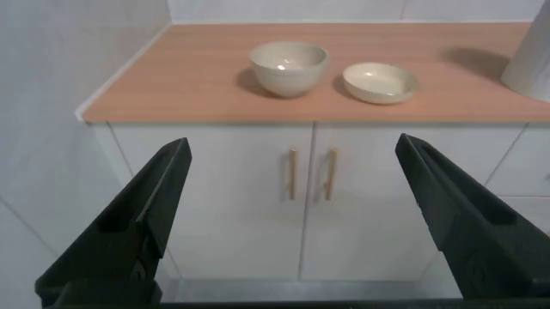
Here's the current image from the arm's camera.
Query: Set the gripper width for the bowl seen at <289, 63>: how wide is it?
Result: around 0.119 m
